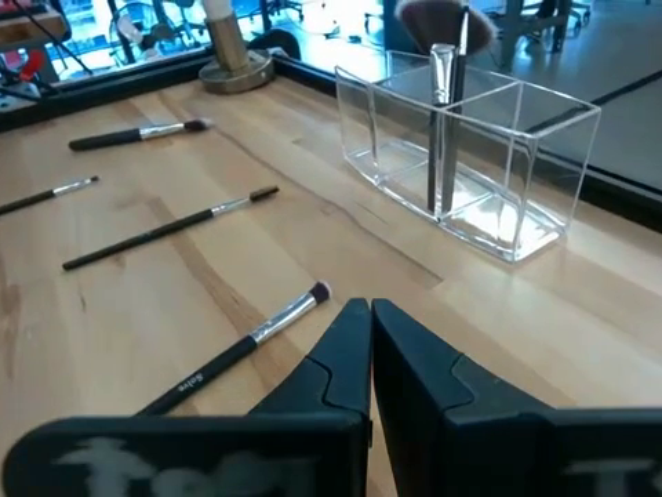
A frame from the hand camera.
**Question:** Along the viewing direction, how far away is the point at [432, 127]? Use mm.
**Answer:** 271 millimetres

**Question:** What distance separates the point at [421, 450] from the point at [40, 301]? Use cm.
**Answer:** 28.2 centimetres

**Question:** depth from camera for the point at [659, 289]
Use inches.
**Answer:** 9.2 inches

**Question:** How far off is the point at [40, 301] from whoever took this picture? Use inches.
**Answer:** 10.8 inches

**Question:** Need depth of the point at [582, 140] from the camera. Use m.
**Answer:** 0.256 metres

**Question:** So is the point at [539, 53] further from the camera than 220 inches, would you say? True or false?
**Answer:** false

